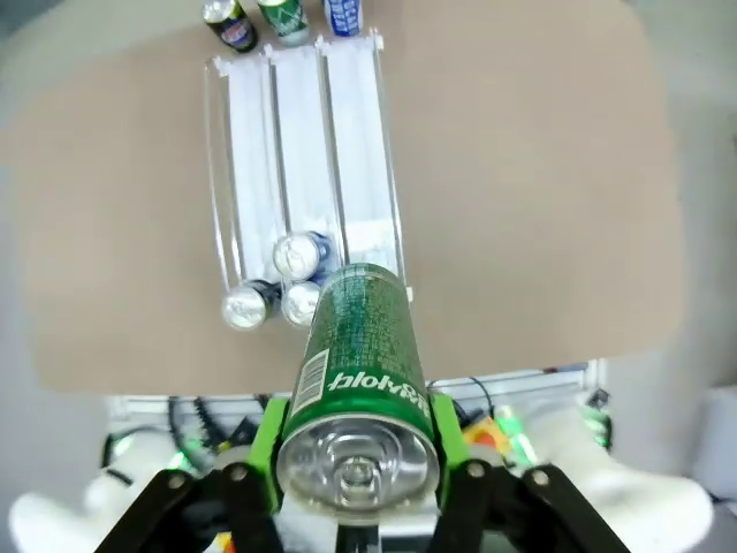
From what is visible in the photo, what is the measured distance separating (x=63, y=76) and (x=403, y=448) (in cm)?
84.2

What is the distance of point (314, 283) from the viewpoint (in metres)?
0.45

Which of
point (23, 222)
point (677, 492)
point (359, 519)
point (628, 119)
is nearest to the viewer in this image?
point (359, 519)

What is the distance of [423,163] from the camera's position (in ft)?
1.81

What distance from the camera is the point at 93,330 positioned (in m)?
0.61

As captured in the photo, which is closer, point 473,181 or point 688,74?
point 473,181

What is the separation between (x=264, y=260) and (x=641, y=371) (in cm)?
165.1

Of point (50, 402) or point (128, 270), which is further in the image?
point (50, 402)

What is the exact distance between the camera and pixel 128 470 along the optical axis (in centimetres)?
62.2

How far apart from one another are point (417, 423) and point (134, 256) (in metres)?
0.62

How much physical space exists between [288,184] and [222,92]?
0.18 m

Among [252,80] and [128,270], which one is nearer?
[252,80]

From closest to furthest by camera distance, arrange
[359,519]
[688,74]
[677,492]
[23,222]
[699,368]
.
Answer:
[359,519]
[677,492]
[23,222]
[688,74]
[699,368]

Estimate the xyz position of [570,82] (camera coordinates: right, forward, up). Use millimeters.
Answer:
(303, 526, 310)

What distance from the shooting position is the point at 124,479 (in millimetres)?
594

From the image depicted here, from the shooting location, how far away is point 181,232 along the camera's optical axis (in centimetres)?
57.8

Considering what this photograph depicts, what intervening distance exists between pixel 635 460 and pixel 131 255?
6.773 feet

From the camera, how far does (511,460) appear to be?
27.58 inches

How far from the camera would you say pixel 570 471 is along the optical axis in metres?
0.54

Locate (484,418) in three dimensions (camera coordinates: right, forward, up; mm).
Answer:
(206, 705, -235)

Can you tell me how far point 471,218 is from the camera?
1.836 feet

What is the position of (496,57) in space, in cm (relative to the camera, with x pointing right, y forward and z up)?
(18.6, 52.6, 33.7)

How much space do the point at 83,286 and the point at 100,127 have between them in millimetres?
272
